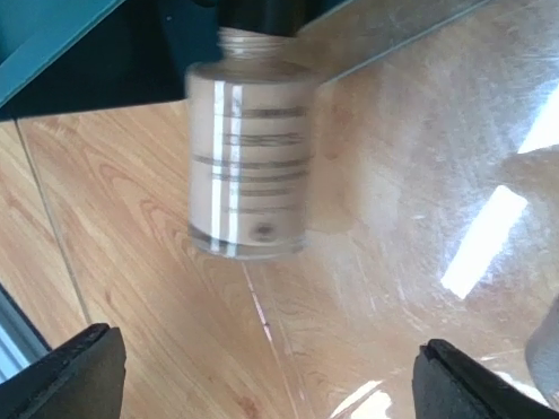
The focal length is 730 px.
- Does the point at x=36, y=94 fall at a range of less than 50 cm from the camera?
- Yep
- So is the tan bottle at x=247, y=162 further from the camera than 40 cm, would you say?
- Nope
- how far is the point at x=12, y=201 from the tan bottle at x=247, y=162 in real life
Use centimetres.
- 35.8 cm
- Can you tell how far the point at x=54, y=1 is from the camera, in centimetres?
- 17.4 cm
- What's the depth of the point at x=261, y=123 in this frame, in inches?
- 8.7 in
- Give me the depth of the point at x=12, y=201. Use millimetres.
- 530 mm
